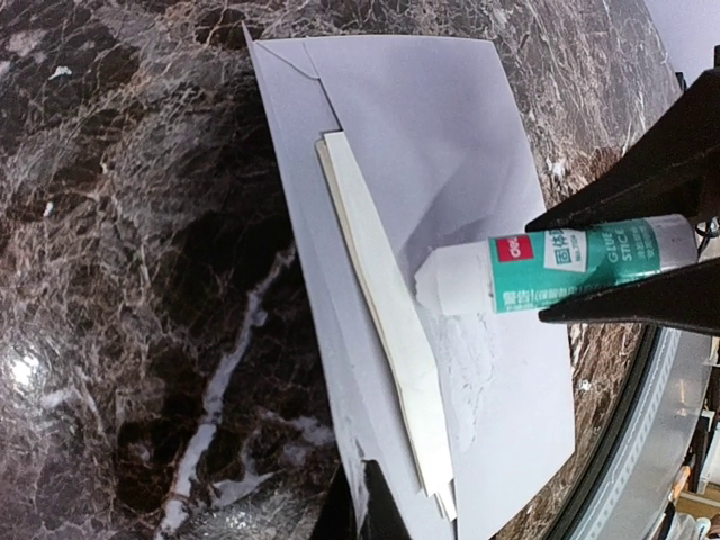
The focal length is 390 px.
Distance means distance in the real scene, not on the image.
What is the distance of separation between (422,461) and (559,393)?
0.095 m

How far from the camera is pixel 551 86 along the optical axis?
16.8 cm

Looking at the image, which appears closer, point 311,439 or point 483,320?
point 311,439

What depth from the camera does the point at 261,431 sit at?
99 mm

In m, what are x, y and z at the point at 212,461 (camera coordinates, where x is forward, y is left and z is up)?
(0.092, 0.038, -0.052)

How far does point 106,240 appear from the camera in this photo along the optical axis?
79 millimetres

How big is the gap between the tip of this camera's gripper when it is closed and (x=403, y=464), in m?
0.033

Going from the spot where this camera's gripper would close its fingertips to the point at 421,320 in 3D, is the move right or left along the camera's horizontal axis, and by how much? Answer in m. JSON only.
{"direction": "right", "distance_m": 0.020}

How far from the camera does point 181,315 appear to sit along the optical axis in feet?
0.291

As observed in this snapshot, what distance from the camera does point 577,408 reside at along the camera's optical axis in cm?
18.7

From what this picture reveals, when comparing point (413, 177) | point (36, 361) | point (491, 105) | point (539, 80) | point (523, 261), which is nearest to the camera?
point (36, 361)

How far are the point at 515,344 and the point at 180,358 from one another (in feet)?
0.406

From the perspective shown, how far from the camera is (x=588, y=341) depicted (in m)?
0.188

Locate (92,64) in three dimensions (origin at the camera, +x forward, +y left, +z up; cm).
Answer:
(7.3, 6.5, 5.3)

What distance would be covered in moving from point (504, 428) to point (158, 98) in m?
0.171

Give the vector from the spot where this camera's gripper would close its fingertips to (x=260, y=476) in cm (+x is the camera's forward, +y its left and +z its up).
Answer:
(0.6, 2.8, -0.5)

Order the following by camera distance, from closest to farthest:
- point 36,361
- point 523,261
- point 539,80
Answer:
1. point 36,361
2. point 523,261
3. point 539,80

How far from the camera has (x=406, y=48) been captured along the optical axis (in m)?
0.120

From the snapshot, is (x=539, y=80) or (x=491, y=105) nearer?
(x=491, y=105)

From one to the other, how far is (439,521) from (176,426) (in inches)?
4.29

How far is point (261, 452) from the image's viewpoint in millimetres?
99

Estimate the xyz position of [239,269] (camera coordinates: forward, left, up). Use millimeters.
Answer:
(96, 28, 1)

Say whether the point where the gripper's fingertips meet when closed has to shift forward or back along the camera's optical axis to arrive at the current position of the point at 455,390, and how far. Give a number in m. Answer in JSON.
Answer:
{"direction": "forward", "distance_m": 0.036}

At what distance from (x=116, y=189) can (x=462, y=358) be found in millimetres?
119

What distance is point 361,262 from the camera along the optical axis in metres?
0.109

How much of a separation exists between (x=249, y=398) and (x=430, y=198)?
0.082 metres
